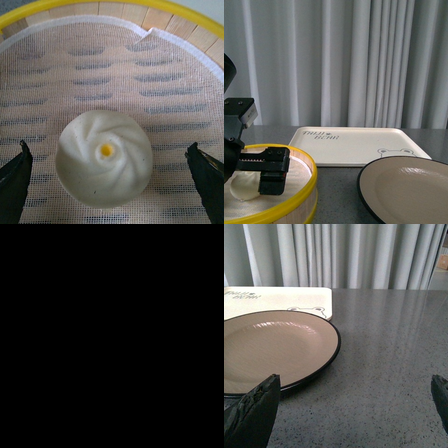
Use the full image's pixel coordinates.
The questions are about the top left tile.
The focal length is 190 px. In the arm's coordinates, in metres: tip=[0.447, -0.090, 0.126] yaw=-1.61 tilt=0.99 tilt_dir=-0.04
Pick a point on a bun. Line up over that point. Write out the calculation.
Bun: pixel (103, 157)
Spot straight below the gripper: (109, 148)
Error right in the image ≈ -0.005 m
Error up in the image ≈ -0.007 m
Image right, in the arm's axes = (cos(yaw), sin(yaw)) = (cos(-1.61), sin(-1.61)) = (-0.039, -0.999)
Image up, in the arm's axes = (-sin(yaw), cos(yaw)) = (0.999, -0.039)
Move = error right × image right + error up × image up = -0.005 × (-0.039, -0.999) + (-0.007) × (0.999, -0.039) = (-0.007, 0.005) m
Target = tip + move = (0.447, -0.090) + (-0.007, 0.005) = (0.440, -0.085) m
Length of the move = √((-0.007)² + 0.005²) = 0.009 m
Lined up already (within 0.02 m)? 0.009 < 0.02, so yes
